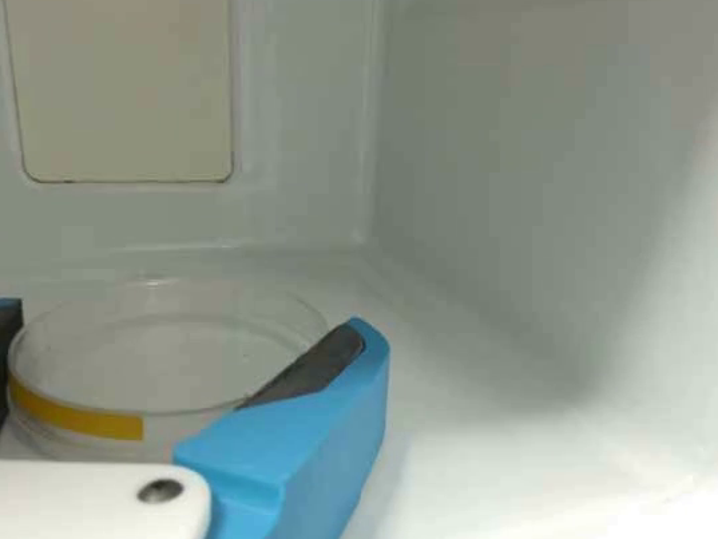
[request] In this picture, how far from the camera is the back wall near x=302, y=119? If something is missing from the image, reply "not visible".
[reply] approximately 33.3 cm
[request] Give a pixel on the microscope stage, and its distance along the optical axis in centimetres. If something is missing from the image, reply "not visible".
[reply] not visible
